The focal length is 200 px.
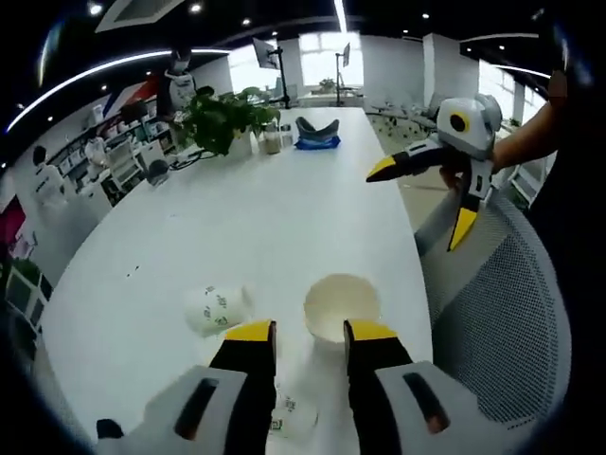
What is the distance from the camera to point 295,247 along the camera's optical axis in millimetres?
365

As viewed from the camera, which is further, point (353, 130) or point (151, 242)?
point (353, 130)

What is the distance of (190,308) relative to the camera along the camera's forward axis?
20.8 centimetres

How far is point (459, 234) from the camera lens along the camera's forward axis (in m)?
0.16

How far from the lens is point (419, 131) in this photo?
362.7 cm

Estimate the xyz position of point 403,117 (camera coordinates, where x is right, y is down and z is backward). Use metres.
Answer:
(1.895, -2.165, -3.189)

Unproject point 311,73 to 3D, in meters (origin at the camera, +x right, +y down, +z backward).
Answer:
(0.121, -4.130, -4.244)

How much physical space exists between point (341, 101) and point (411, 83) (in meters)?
2.77

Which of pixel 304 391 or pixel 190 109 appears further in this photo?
pixel 190 109

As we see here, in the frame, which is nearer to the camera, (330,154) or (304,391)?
(304,391)

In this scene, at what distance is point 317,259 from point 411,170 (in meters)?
0.21

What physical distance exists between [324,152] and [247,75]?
5.67m

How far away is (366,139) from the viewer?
0.81m

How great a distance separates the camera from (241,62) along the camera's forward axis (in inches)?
160.47

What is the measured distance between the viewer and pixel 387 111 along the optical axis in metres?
3.62

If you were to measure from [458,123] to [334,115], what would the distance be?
1.34 metres

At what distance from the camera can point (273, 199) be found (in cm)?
49.3

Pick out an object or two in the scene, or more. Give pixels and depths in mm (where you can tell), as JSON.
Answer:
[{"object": "grey mesh chair", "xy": [502, 313]}, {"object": "potted plant", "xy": [224, 119], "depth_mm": 557}]
